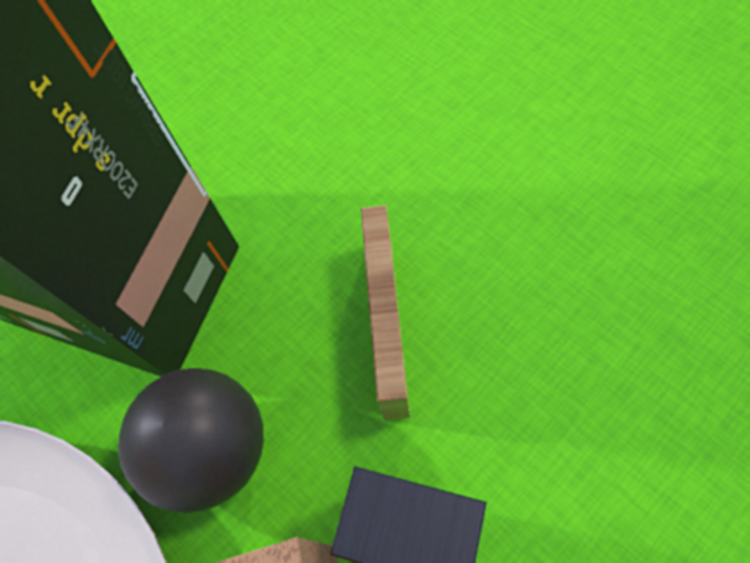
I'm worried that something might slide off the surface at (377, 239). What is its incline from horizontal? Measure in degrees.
0°
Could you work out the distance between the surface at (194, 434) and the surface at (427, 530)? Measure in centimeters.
10.6 centimeters
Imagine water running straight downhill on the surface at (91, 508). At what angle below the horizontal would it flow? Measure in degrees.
26°
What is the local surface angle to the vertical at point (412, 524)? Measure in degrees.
90°
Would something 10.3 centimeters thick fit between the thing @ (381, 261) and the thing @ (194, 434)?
no
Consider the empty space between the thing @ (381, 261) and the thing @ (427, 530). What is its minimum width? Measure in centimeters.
3.4 centimeters
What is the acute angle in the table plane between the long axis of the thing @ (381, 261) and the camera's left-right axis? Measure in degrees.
85°
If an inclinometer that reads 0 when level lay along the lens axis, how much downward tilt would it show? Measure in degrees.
66°
